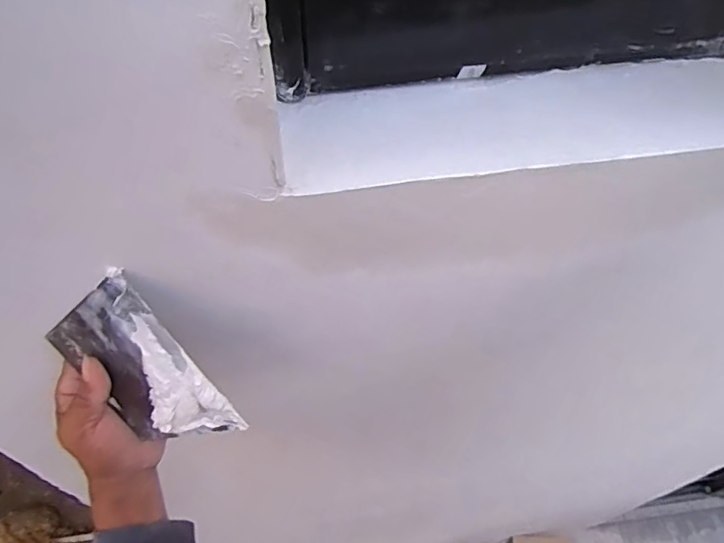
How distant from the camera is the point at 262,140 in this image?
27.8 centimetres

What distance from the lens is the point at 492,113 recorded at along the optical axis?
371 millimetres

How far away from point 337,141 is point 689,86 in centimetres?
24.5

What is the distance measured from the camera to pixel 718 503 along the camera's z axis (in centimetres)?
207.9

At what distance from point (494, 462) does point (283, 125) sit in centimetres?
86.3

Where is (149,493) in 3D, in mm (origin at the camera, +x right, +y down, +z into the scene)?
(-172, 179, 432)

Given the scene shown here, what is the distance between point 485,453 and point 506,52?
0.776 meters

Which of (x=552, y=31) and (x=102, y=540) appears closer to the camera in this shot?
(x=552, y=31)

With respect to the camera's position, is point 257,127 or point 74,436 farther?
point 74,436

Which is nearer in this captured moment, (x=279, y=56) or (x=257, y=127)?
(x=257, y=127)

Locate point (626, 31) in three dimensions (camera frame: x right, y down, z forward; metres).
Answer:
(0.168, -0.153, 0.364)

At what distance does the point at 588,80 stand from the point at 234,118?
0.262m

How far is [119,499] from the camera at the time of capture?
420 millimetres

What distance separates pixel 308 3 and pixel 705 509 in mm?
2375

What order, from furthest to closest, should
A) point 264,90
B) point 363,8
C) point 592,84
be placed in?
1. point 592,84
2. point 363,8
3. point 264,90

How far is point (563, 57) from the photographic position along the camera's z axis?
38.2 centimetres

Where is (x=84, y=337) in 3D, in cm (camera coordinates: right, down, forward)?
(-19.8, 4.7, 37.8)

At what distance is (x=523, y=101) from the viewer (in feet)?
1.242

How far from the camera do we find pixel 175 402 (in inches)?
15.27

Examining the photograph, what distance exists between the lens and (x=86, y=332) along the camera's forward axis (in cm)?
37.5

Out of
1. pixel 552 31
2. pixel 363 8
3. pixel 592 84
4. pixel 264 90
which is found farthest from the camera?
pixel 592 84

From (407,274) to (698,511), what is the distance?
7.181ft

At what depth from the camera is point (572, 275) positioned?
18.20 inches
